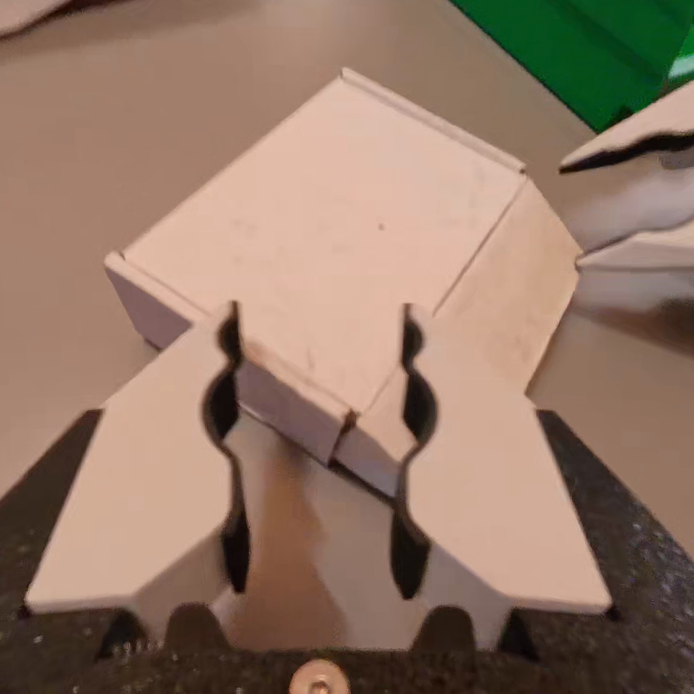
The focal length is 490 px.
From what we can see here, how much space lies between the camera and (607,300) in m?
0.270

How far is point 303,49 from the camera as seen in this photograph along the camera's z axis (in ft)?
1.140

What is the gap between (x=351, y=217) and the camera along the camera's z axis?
0.201m

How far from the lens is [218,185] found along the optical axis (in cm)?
19.9

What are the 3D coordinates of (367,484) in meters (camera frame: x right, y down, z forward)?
(0.007, 0.057, 0.201)

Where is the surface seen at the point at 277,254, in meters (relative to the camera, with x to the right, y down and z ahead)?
(-0.028, -0.035, 0.186)

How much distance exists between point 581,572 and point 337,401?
0.099 metres

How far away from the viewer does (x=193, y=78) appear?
0.315 meters

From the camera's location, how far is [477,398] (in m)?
0.098

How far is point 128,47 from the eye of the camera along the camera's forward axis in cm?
32.1

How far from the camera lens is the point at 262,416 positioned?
0.662 ft

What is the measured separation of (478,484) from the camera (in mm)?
79

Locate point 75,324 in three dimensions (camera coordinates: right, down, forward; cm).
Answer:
(-12.5, -1.0, 21.7)
